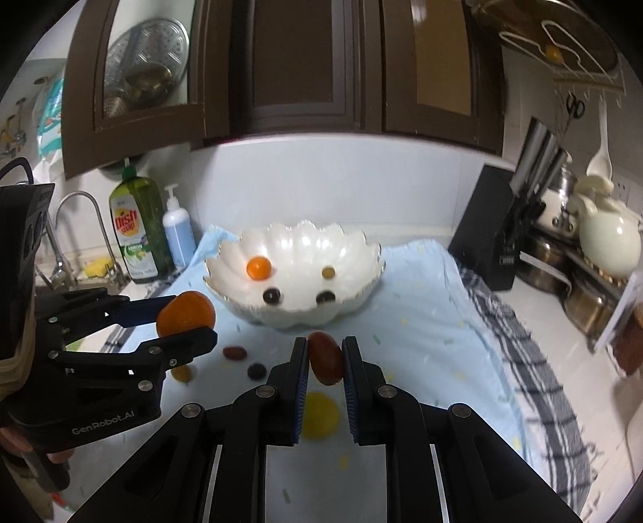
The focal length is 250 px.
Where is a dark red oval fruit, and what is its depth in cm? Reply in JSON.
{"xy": [326, 357], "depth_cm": 11.5}
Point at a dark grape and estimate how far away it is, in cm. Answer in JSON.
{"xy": [256, 370], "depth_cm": 26.5}
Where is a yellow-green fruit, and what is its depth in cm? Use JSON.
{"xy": [320, 414], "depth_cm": 19.1}
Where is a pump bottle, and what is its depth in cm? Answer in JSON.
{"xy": [179, 233], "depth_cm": 43.5}
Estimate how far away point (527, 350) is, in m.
0.272
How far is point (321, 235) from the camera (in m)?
0.491
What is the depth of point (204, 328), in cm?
14.3
